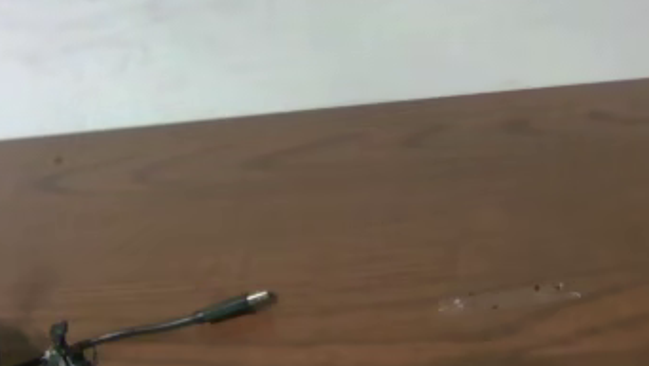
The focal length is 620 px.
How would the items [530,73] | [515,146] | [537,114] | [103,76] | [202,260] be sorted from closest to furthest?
[202,260] → [515,146] → [537,114] → [530,73] → [103,76]

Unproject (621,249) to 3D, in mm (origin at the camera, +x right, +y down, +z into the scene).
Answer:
(182, 41, 357)

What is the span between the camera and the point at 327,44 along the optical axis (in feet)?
1.93

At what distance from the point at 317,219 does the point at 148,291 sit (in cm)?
12.3

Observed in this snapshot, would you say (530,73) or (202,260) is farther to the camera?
(530,73)

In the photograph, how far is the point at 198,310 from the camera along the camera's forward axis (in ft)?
1.27

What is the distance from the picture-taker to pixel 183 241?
0.46 m

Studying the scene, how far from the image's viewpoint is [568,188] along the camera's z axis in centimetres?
42.3

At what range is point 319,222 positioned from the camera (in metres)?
0.45

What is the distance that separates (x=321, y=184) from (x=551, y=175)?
0.584 ft

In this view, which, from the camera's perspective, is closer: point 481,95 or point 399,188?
point 399,188

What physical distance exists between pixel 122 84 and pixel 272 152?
0.18 m

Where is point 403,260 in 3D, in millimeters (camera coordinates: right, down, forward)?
(51, 50, 391)

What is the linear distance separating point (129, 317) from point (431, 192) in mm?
222

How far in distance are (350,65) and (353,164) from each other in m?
0.13

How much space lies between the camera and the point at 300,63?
60.1cm

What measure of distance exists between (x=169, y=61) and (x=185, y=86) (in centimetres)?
2.7

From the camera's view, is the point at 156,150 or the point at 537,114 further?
the point at 156,150

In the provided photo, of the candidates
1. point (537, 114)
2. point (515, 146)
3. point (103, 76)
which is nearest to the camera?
point (515, 146)

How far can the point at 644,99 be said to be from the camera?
20.59 inches

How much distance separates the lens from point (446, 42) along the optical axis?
57.5cm

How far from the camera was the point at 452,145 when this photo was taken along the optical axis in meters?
0.51

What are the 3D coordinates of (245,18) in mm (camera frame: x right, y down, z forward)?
(-70, -152, 584)
